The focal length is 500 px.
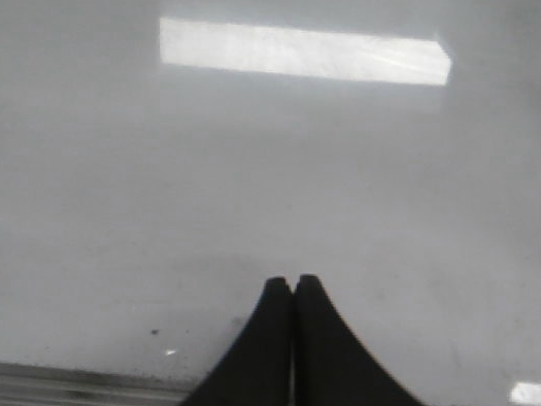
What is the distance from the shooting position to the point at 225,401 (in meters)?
0.07

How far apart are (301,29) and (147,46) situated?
0.05 meters

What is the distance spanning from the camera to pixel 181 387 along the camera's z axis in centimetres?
15.0

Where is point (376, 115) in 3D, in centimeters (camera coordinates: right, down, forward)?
(3.5, -2.9, 16.4)

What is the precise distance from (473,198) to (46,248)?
133 millimetres

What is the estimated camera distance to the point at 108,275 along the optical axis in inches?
5.99

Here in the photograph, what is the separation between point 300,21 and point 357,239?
0.07 metres

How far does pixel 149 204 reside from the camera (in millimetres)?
158

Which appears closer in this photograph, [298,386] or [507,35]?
[298,386]

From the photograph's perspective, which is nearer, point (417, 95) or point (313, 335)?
point (313, 335)

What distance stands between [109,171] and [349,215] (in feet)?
0.25

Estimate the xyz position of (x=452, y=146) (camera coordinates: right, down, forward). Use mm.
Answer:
(60, -19, 164)

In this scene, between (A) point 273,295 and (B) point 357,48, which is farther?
(B) point 357,48

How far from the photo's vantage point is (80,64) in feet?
0.53

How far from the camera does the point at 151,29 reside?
16.3 cm

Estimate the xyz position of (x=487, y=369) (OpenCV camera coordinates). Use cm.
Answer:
(6.6, 5.1, 15.5)

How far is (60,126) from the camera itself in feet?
0.52

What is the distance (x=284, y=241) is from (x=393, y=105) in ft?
0.19

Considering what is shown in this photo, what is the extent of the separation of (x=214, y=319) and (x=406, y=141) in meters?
0.08

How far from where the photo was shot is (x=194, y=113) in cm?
16.2

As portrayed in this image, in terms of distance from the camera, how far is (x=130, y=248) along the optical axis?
0.15m
